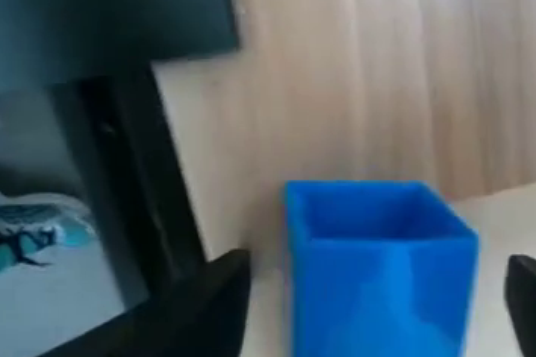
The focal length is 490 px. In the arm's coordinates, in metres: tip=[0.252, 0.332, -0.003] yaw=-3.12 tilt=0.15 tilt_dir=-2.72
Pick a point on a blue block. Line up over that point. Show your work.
Blue block: at (379, 310)
Spot straight below the gripper: (381, 271)
Offset right in the image ≈ -0.006 m
Offset up in the image ≈ 0.007 m (measured parallel to the ground, though from here the point appears below the landing spot)
Image right, in the arm's axes = (cos(yaw), sin(yaw)) = (cos(-3.12), sin(-3.12)) = (-1.000, -0.022)
Image up, in the arm's axes = (-sin(yaw), cos(yaw)) = (0.022, -1.000)
Move = offset right · image right + offset up · image up = -0.006 · (-1.000, -0.022) + 0.007 · (0.022, -1.000) = (0.006, -0.007) m
Goal = tip + move = (0.252, 0.332) + (0.006, -0.007) = (0.258, 0.325) m
Distance to move = √(0.006² + (-0.007)²) = 0.009 m
Lined up already (within 0.02 m)? 0.009 < 0.02, so yes
